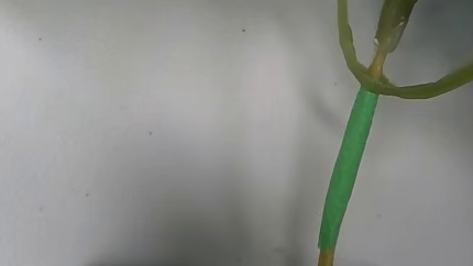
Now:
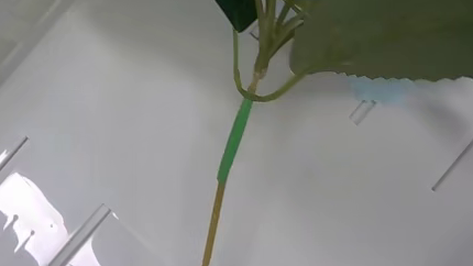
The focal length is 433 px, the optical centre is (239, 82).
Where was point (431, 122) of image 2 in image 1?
out of view
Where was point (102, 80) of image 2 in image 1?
out of view
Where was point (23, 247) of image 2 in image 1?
out of view
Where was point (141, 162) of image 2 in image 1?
out of view
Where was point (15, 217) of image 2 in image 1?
out of view
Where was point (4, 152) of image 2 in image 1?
out of view
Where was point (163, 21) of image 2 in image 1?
out of view
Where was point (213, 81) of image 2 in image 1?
out of view
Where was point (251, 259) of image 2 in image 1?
out of view
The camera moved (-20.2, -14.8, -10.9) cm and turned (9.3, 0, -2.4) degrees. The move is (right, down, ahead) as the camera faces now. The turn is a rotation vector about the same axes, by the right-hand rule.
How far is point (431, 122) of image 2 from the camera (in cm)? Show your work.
In image 1: out of view, so can't triangulate
Depth by eye: about 19.8 cm
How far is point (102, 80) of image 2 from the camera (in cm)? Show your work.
In image 1: out of view, so can't triangulate
Depth by eye: about 19.7 cm
